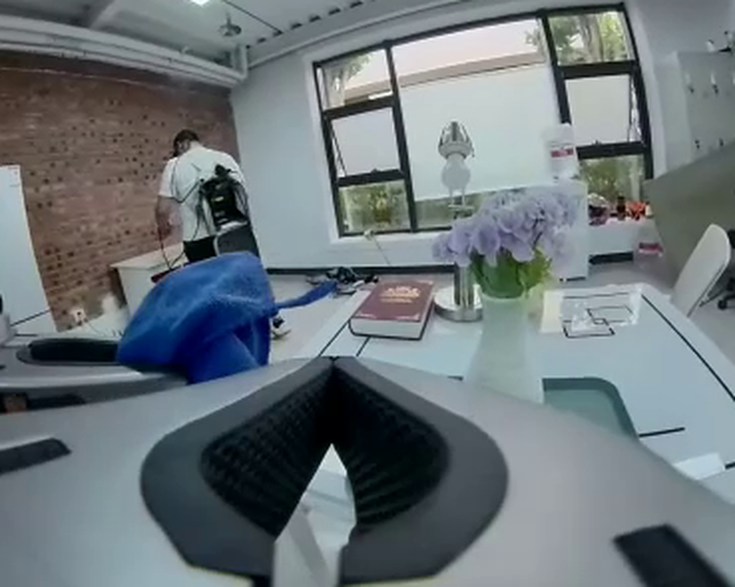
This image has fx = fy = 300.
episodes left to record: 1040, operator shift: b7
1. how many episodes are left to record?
1040 episodes
2. I need to know if the cloth at (194, 315) is closer than 5.7 centimetres to the camera. Answer yes or no.
no
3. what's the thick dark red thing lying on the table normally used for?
reading
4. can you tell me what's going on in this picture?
a gripper is over a white table with a book, a vase of flowers and a bunched blue cloth nearby, while a person with a backpack stands by a brick wall in the background.
5. Please tell me the depth of point (267, 217) as seen from the camera. [centimeters] Use a full sentence.
Along the camera's viewing axis, point (267, 217) is 353 centimetres out.
6. Work out how far the flower pot at (510, 335) is from the camera's viewpoint. [centimeters] Use a full sentence.
In camera coordinates, the flower pot at (510, 335) has a depth of 32 centimetres.
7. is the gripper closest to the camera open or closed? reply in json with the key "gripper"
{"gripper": "closed"}
